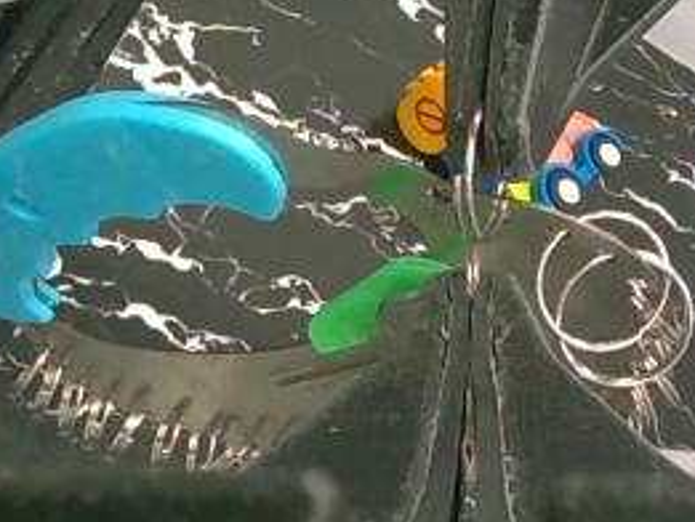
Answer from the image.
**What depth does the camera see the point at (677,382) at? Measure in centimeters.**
65.7 centimeters

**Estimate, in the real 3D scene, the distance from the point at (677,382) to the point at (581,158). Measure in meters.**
0.159 meters

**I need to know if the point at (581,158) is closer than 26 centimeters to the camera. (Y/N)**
N

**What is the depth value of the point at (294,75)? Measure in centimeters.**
61.6 centimeters

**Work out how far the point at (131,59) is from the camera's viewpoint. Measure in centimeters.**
57.2 centimeters

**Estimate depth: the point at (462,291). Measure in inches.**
5.3 inches

